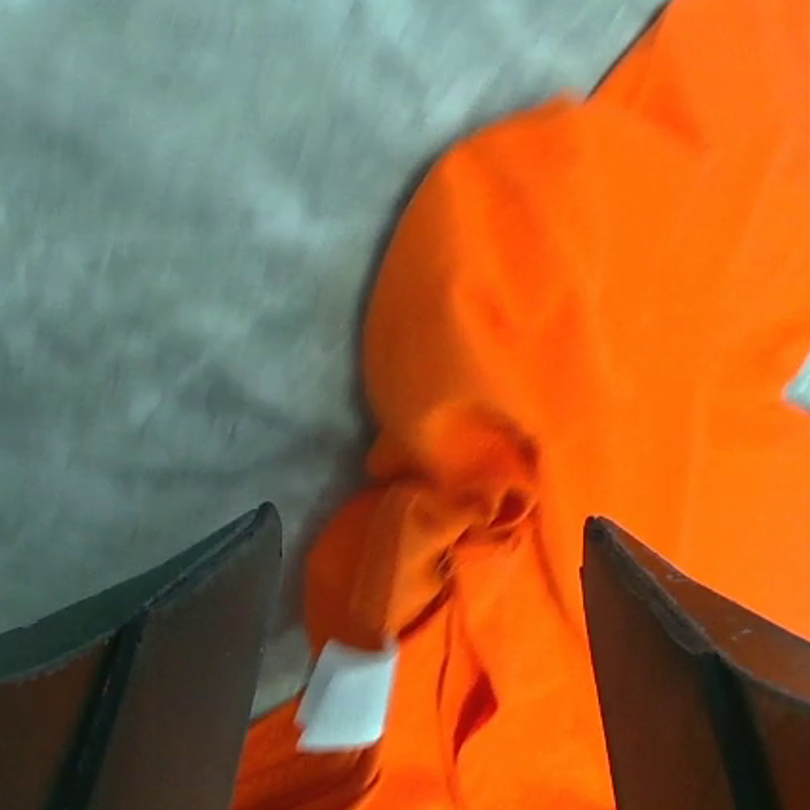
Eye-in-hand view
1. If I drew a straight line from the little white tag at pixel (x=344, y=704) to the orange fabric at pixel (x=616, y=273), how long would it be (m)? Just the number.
0.154
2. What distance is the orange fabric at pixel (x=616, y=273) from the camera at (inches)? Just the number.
9.5
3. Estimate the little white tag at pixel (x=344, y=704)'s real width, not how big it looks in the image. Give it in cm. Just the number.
2.0
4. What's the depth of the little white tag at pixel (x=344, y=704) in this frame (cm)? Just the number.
17.7
